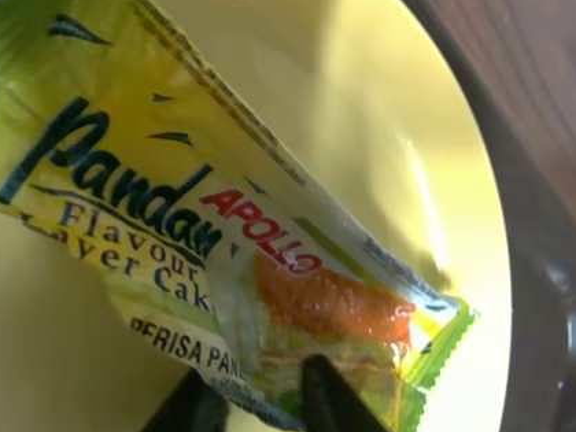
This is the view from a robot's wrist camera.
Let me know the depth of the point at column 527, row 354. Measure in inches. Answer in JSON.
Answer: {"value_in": 7.6}
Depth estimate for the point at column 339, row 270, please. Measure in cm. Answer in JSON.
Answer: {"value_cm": 10.3}
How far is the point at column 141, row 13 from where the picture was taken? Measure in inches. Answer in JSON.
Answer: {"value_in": 2.6}
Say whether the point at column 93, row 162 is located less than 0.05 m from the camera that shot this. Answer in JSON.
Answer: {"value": false}
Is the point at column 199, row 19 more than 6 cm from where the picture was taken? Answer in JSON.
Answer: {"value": true}
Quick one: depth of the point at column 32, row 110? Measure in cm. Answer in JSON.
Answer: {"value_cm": 6.6}
